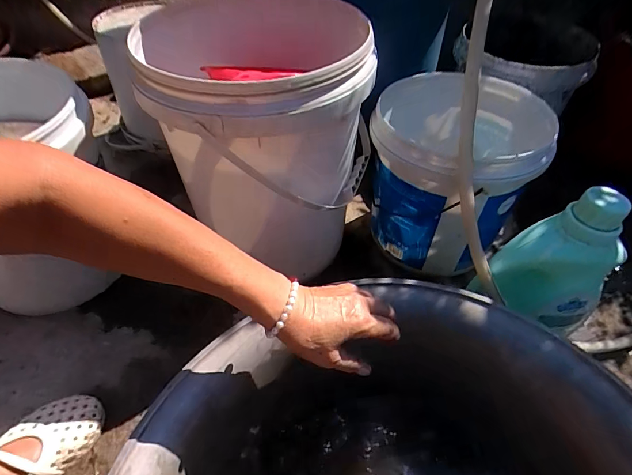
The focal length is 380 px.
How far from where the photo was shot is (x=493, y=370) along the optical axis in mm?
457

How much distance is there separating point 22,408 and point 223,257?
1.497 ft

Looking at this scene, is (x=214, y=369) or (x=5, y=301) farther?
(x=5, y=301)

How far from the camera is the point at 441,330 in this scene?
471 mm

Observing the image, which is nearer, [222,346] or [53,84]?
[222,346]

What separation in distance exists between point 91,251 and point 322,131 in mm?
272

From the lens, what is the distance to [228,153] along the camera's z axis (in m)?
0.426

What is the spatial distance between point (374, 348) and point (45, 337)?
52.4 cm

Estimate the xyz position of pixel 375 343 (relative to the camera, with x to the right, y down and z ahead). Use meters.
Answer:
(0.076, 0.136, 0.488)

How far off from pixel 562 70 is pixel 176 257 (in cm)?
78.2

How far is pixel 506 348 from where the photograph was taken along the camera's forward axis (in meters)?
0.451

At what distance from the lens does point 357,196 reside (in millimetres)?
830

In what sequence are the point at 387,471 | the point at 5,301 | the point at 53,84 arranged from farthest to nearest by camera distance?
the point at 5,301, the point at 53,84, the point at 387,471

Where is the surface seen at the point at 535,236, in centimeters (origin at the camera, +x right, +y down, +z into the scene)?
(26.9, -0.2, 46.9)

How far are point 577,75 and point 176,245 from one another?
0.809m

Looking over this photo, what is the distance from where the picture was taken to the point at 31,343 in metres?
0.604

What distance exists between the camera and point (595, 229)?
1.404 ft

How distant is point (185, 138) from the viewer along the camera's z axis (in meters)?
0.437

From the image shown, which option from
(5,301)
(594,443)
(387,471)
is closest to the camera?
(594,443)

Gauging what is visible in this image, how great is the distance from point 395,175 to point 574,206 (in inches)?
9.06

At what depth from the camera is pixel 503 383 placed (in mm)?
452

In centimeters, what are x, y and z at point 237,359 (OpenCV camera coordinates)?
(-8.6, 13.3, 41.8)

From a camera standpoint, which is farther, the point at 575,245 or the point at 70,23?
the point at 70,23
